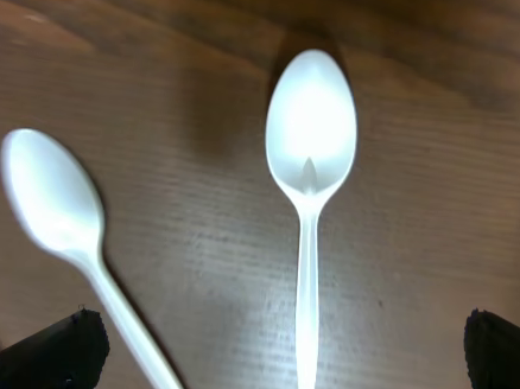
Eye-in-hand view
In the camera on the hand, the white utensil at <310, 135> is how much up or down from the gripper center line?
2.5 cm up
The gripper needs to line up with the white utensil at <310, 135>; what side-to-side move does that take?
1.3 cm to the right
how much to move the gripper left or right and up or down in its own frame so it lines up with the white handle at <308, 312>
1.4 cm to the right / 6.4 cm down
